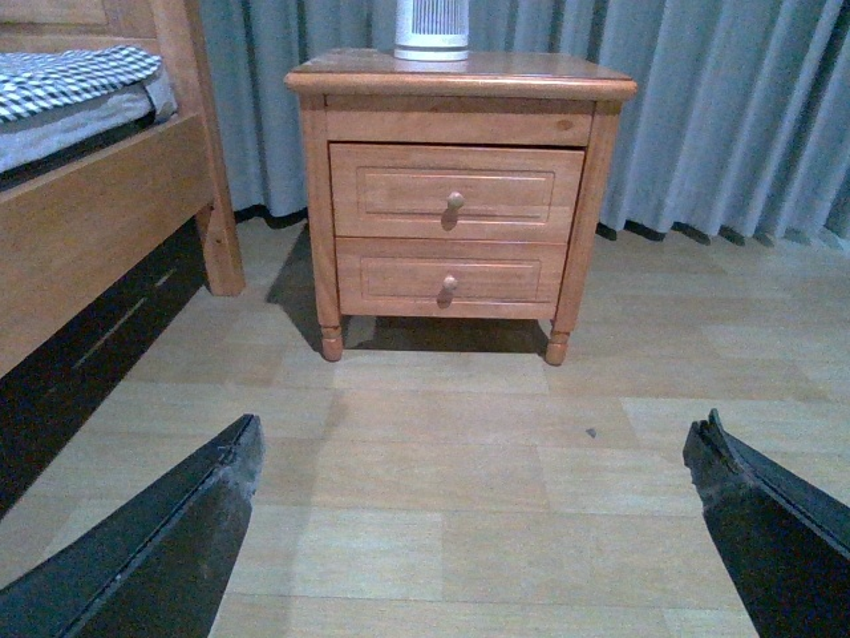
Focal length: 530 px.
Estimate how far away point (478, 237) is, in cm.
82.5
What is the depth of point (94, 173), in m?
0.664
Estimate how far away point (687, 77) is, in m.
1.208
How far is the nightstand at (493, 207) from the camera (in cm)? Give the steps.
Physical span ≈ 43.8 cm
Edges: (309, 204), (598, 209)
Apparent span = √((598 − 309)² + (209 − 204)²) = 289 px
Depth = focal length × physical span / apparent span = 530 × 43.8 / 289 = 80.3 cm
